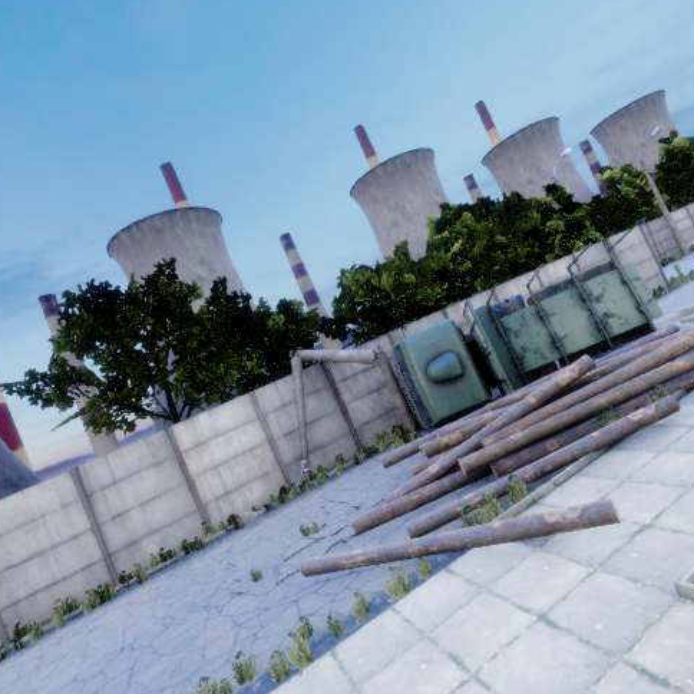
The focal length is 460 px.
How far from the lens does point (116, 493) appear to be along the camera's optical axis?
47.6 ft

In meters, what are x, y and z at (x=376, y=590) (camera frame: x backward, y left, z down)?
(-7.35, -0.46, 3.80)

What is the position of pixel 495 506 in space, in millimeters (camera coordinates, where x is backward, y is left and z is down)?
(-7717, -2462, 2638)

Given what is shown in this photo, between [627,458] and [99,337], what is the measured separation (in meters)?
16.7

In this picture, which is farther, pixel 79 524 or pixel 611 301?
pixel 611 301

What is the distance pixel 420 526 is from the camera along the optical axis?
8335 mm

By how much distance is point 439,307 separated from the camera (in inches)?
835

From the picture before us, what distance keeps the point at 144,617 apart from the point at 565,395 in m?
10.8

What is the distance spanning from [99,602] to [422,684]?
1130 cm

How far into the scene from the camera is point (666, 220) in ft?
124

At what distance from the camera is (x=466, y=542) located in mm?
7201

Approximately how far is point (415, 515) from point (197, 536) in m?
7.63

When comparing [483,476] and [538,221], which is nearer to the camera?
[483,476]

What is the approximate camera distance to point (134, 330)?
57.2ft

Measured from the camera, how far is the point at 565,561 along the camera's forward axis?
6.01 m

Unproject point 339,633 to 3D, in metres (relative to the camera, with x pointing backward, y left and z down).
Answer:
(-6.61, 0.11, 4.00)

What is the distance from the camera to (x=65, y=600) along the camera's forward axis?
13.6 metres

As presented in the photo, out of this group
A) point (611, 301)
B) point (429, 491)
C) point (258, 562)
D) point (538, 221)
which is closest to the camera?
point (429, 491)

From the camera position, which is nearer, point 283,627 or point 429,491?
point 283,627

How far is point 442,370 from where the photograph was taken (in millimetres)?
13829

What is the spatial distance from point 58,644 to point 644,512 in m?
12.9

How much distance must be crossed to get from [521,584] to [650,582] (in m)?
1.47

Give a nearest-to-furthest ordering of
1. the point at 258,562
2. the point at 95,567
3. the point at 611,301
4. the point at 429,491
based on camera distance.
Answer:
the point at 429,491 → the point at 258,562 → the point at 95,567 → the point at 611,301
